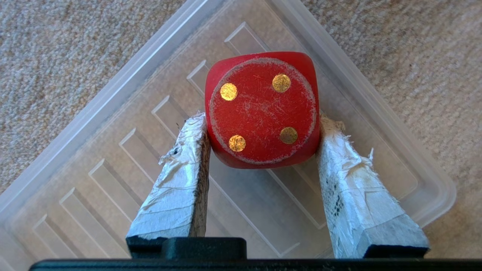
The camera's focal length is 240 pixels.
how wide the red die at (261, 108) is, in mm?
~53 millimetres
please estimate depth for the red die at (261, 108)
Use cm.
~11.1 centimetres
